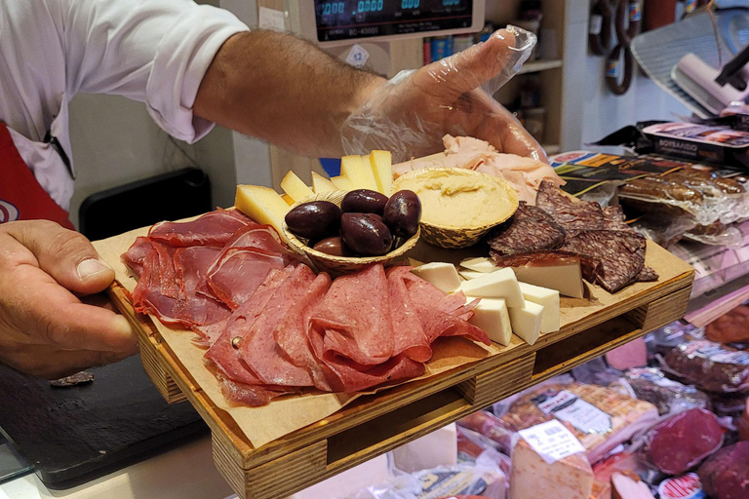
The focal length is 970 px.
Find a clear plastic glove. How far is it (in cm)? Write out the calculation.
Location: (447, 104)
Edge pixels: (343, 139), (534, 44)
Apparent span = sqrt((534 - 343)^2 + (139 - 44)^2) = 213 px
True span ≈ 19.2 cm
Depth = focal length * true span / apparent span = 970 * 19.2 / 213 = 87.4 cm
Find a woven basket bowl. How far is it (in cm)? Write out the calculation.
Location: (341, 260)
Edge pixels: (283, 229), (402, 255)
Apparent span = sqrt((402 - 283)^2 + (255 - 229)^2) = 122 px
True span ≈ 7.6 cm
Depth = focal length * true span / apparent span = 970 * 7.6 / 122 = 60.4 cm
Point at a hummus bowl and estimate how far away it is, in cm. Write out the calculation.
Location: (458, 204)
Edge pixels: (393, 191), (514, 211)
Apparent span = sqrt((514 - 393)^2 + (211 - 191)^2) = 123 px
True span ≈ 8.6 cm
Depth = focal length * true span / apparent span = 970 * 8.6 / 123 = 67.8 cm
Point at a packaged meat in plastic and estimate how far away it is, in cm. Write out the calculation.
Location: (584, 414)
Edge pixels: (512, 404), (654, 422)
Apparent span = sqrt((654 - 512)^2 + (422 - 404)^2) = 143 px
True span ≈ 13.4 cm
Depth = focal length * true span / apparent span = 970 * 13.4 / 143 = 90.9 cm
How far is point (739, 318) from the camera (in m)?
1.02
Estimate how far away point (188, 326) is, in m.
0.60
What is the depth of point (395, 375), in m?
0.56
